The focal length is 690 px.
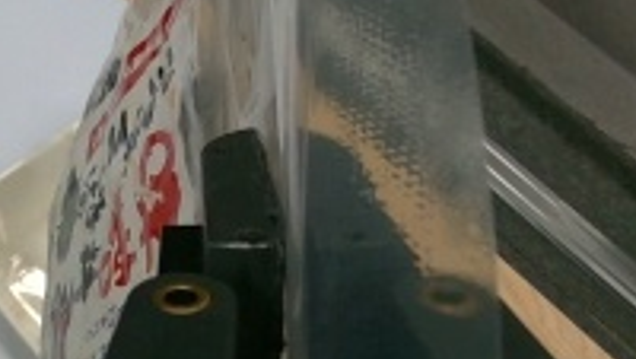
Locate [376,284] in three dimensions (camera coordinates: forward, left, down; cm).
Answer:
(6.8, -0.5, 1.0)

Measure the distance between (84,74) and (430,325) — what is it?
1.470 feet

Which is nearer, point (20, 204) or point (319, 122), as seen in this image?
point (319, 122)

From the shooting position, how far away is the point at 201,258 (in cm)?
8.7

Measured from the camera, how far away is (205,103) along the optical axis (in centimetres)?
13.1

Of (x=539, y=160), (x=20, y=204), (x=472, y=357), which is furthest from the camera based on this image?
(x=539, y=160)

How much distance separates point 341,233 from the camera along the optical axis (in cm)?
7.2

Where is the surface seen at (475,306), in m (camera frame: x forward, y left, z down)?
(0.063, -0.013, 0.011)

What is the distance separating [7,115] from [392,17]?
42.1cm

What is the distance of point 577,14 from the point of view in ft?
5.389

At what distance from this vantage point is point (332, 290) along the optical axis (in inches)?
2.83

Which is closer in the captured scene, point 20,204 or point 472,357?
point 472,357

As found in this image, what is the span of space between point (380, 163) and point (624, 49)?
172.6 cm

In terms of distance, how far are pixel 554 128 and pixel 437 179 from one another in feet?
4.835

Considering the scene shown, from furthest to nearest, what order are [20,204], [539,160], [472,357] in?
[539,160]
[20,204]
[472,357]

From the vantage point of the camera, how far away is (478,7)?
1.552 meters

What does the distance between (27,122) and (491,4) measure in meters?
1.314

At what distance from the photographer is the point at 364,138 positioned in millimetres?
73

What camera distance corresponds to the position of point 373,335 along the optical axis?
68mm

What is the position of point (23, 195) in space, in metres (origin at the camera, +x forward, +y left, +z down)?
(0.355, 0.159, 0.009)

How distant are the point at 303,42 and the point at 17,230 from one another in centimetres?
34.6

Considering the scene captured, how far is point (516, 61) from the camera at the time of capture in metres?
1.516
